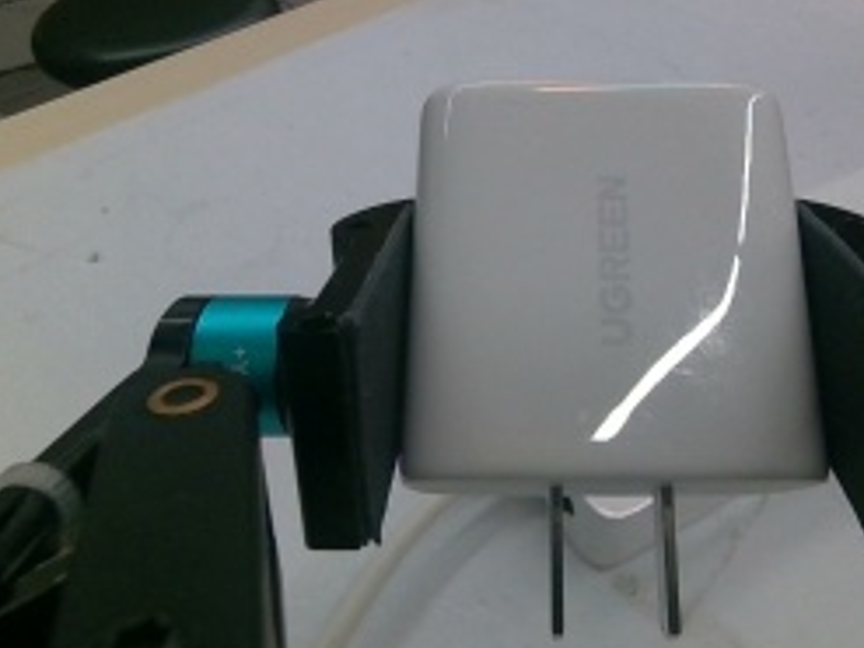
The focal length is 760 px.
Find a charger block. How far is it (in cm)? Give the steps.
Location: (610, 373)
Edge pixels: (414, 288), (802, 288)
Apparent span = 802 - 414 = 388 px
Physical span ≈ 4.8 cm
Depth = focal length * physical span / apparent span = 760 * 4.8 / 388 = 9.4 cm
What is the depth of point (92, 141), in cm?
38.7
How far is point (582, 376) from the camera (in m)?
0.09
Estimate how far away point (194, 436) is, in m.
0.06
